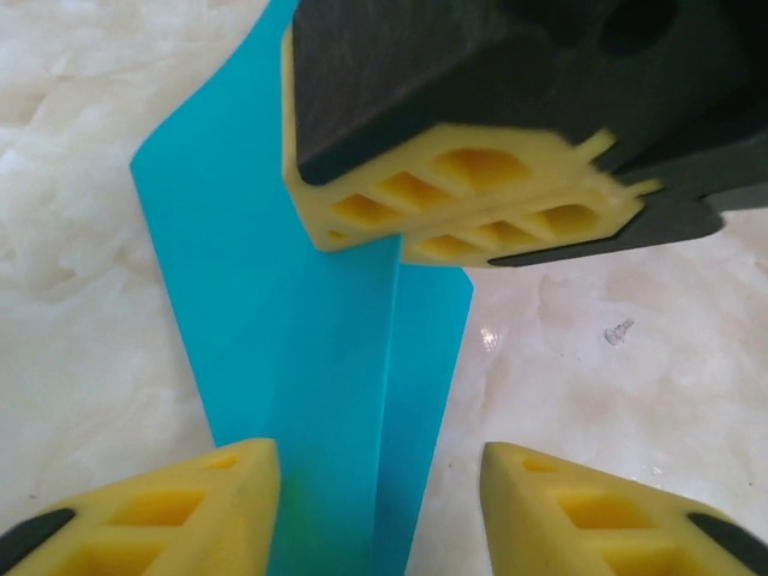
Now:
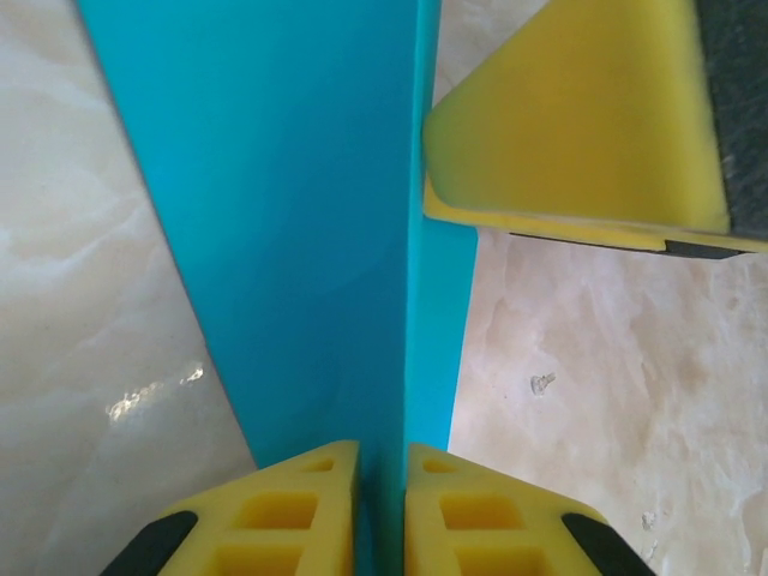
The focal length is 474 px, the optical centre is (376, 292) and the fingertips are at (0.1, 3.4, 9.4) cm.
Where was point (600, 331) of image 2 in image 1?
[680, 255]
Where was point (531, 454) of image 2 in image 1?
[629, 401]
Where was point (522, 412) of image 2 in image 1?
[604, 366]
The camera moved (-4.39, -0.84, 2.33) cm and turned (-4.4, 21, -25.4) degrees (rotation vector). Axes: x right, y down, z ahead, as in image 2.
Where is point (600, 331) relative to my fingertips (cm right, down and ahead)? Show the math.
Match in image 1: (680, 255)
Lens distortion: small
Corrected for the turn = (680, 255) rotated by (4.4, -21, 25.4) degrees = (475, 307)
Shift in x = 475 - 600 = -125 px
Pixels from centre = 475 - 376 = 99 px
Depth = (focal length * move right - pixels from centre * move ahead) / shift = (474 * (-4.39) - 99 * 2.33) / (-125) = (-2080.86 - 230.67) / (-125) = -2311.53 / (-125) = 18.5 cm
Right of the camera = (x - centre x) * depth / focal length = (600 - 376) * 18.5 / 474 = 8.7 cm
Down from the camera = (y - centre y) * depth / focal length = (331 - 292) * 18.5 / 474 = 1.5 cm
Offset = (right, down, depth) - fingertips = (8.7, 1.5, 18.5) - (0.1, 3.4, 9.4) = (8.6, -1.9, 9.1) cm
Between the fingers? no
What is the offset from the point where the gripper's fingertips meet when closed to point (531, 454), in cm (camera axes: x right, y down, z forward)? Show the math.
Match in image 1: (629, 401)
Lens distortion: small
Corrected for the turn = (629, 401) rotated by (4.4, -21, 25.4) degrees = (384, 407)
Shift in x = 384 - 531 = -147 px
Pixels from centre = 384 - 376 = 8 px
Depth = (focal length * move right - pixels from centre * move ahead) / shift = (474 * (-4.39) - 8 * 2.33) / (-147) = (-2080.86 - 18.64) / (-147) = -2099.5 / (-147) = 14.3 cm
Right of the camera = (x - centre x) * depth / focal length = (531 - 376) * 14.3 / 474 = 4.7 cm
Down from the camera = (y - centre y) * depth / focal length = (454 - 292) * 14.3 / 474 = 4.9 cm
Offset = (right, down, depth) - fingertips = (4.7, 4.9, 14.3) - (0.1, 3.4, 9.4) = (4.6, 1.5, 4.9) cm
Between the fingers? no
